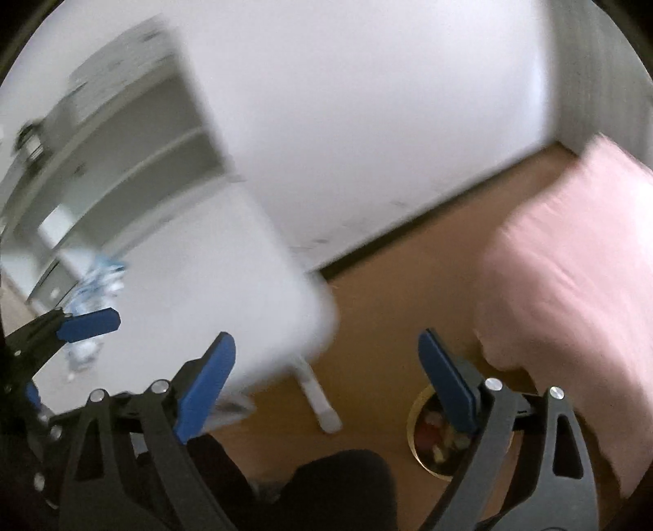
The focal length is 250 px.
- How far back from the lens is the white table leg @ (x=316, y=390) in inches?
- 29.0 in
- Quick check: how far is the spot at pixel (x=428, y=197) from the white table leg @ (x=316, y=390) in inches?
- 37.3 in
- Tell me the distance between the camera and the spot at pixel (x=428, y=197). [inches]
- 42.4 in
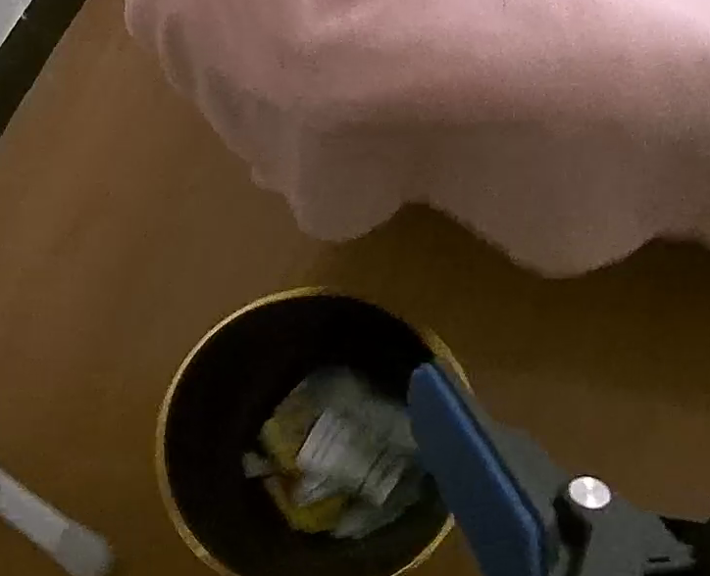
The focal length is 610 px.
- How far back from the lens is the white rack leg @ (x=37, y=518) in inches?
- 25.5 in
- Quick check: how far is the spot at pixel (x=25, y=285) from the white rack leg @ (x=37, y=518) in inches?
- 13.5 in
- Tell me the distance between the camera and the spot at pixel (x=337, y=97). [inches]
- 14.2 in
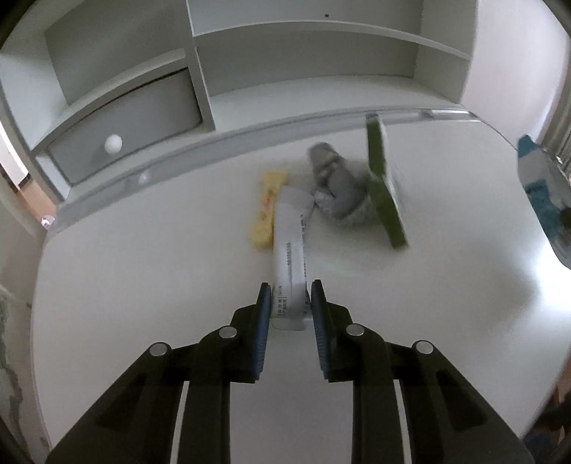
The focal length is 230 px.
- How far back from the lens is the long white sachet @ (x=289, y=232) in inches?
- 5.8 in
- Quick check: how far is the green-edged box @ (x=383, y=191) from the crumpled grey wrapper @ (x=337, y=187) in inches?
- 1.3 in
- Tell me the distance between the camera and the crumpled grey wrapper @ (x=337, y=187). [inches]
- 5.9 in
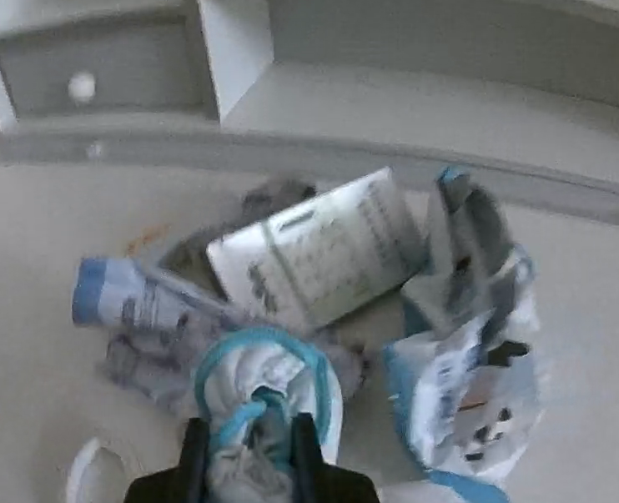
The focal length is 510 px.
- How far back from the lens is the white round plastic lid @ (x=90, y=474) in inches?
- 7.1 in
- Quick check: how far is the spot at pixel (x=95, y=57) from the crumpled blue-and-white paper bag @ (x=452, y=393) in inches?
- 15.6 in
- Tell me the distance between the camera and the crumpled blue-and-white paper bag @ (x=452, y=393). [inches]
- 6.1 in
